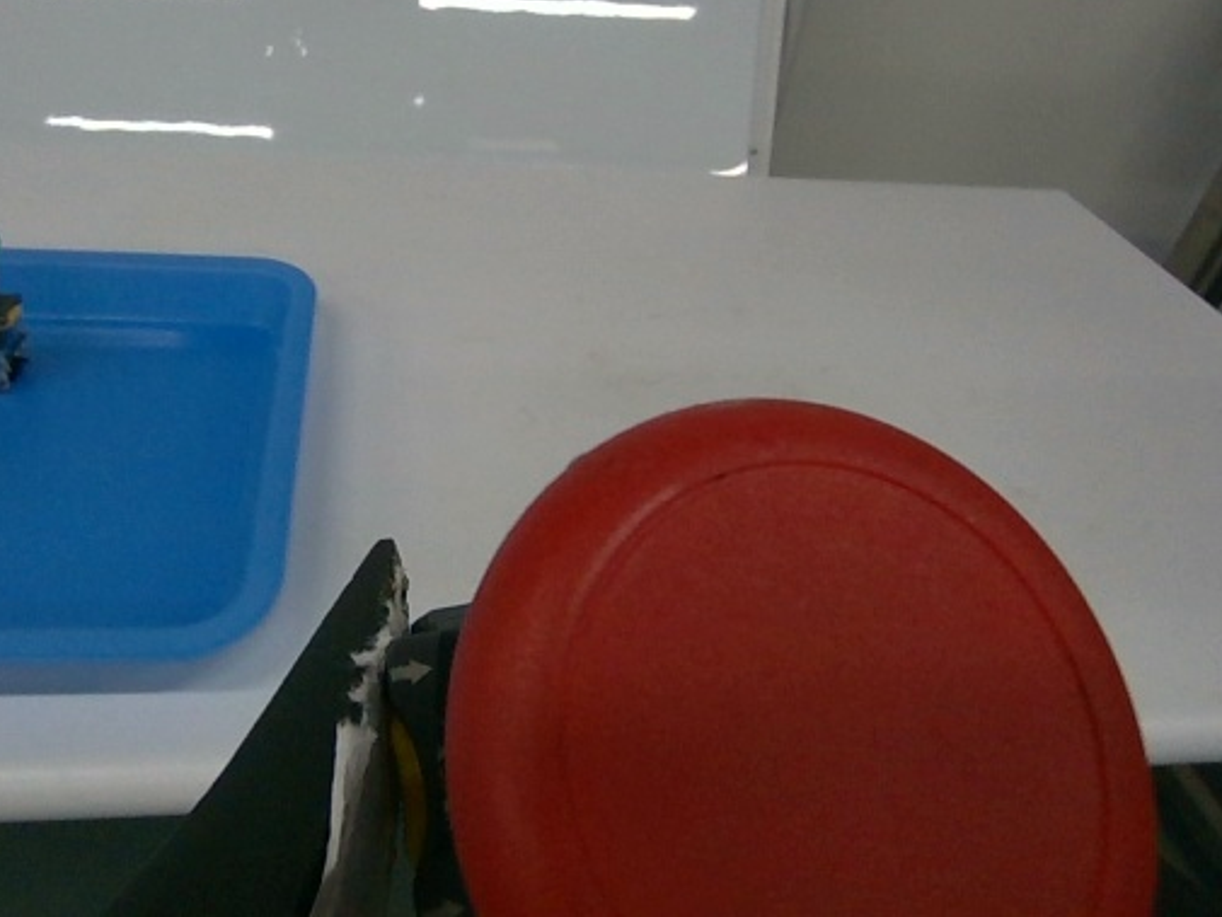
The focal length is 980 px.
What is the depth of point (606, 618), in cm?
6.6
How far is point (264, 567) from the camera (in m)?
0.360
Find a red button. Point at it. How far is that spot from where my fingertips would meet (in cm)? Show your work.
Where the fingertips would meet: at (595, 583), depth ~ 10.0 cm
Red button: at (802, 676), depth ~ 6.0 cm
Ahead = object depth - fingertip depth = 6.0 - 10.0 = -4.0 cm
Right of the fingertips ~ 0.9 cm
Down from the fingertips ~ -0.3 cm
Distance = sqrt(ahead**2 + right**2 + down**2) = sqrt((-4.0)**2 + 0.9**2 + (-0.3)**2) = 4.1 cm
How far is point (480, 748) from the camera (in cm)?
6.6
